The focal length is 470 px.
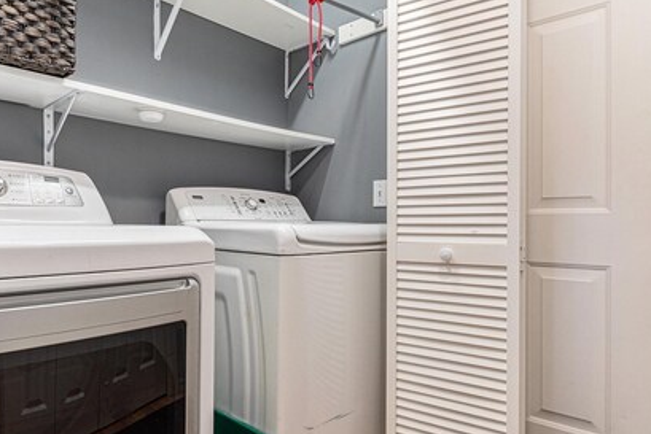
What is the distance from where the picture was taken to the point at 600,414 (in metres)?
1.65

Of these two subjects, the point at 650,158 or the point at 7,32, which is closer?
the point at 7,32

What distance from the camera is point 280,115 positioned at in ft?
7.75

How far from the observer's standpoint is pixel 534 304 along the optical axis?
1.79 m

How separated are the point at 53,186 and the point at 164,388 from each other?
0.75 meters

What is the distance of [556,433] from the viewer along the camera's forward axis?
173 centimetres

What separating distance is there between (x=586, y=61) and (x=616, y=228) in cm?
59

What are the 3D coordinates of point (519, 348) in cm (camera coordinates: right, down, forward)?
(55, 38, 138)

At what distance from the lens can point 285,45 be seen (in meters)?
2.30

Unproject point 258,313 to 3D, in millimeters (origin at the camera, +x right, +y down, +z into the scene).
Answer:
(-202, 289, 1368)

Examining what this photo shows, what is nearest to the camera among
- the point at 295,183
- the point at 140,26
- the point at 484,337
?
the point at 484,337

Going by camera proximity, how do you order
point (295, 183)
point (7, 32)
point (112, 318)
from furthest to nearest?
point (295, 183) → point (7, 32) → point (112, 318)

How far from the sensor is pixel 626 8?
165 cm

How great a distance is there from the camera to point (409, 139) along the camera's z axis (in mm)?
1614

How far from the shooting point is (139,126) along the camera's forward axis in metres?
1.75

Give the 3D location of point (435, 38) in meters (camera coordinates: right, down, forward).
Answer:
(0.35, -0.57, 1.56)

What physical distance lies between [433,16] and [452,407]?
125 cm

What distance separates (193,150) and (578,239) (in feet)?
4.93

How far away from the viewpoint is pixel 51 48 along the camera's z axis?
118 centimetres

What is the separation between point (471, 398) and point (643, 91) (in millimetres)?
1127

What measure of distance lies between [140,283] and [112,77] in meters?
1.05

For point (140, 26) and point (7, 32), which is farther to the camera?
point (140, 26)
